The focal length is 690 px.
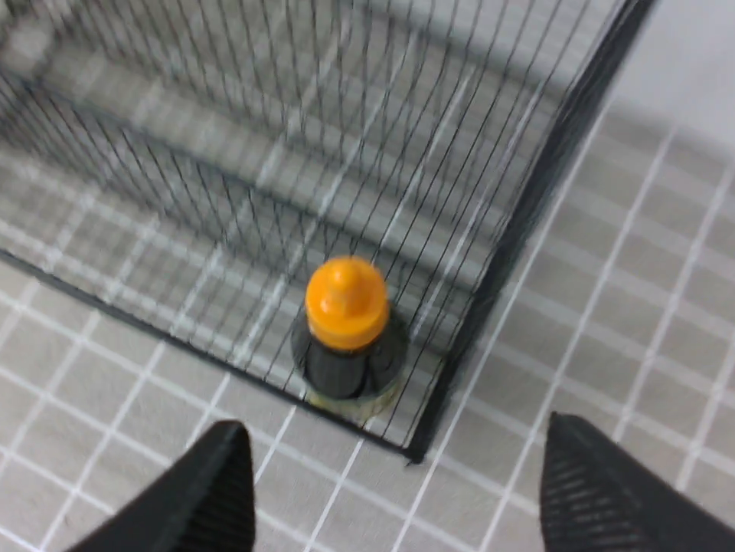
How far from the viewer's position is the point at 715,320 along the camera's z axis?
18.39 inches

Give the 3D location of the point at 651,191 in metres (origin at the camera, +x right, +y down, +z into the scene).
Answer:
(0.200, -0.059, 0.489)

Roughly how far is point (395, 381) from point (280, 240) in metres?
0.18

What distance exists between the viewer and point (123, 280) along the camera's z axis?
475 mm

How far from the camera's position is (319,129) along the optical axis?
49.9 cm

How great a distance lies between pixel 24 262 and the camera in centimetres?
47.6

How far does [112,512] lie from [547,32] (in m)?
0.41

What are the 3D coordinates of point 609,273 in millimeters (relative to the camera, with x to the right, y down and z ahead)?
(165, -2, 475)

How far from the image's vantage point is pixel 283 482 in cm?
43.8

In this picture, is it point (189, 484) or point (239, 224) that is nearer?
point (189, 484)

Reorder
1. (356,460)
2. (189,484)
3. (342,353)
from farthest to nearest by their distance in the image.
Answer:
(356,460) → (342,353) → (189,484)

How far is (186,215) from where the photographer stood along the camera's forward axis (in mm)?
486

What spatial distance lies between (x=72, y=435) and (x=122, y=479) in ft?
0.14

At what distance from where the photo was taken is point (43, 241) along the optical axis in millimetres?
482

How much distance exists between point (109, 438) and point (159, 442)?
0.03 m

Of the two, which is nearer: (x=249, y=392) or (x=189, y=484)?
(x=189, y=484)

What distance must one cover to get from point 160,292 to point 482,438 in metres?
0.24

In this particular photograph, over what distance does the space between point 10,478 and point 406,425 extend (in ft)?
0.83

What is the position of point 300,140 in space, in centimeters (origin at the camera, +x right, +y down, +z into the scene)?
(-4.8, -9.6, 49.7)

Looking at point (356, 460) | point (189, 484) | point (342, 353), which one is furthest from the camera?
point (356, 460)

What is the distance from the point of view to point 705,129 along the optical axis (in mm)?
480

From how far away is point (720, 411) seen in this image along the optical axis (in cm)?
45.2

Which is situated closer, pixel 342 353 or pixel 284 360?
pixel 342 353
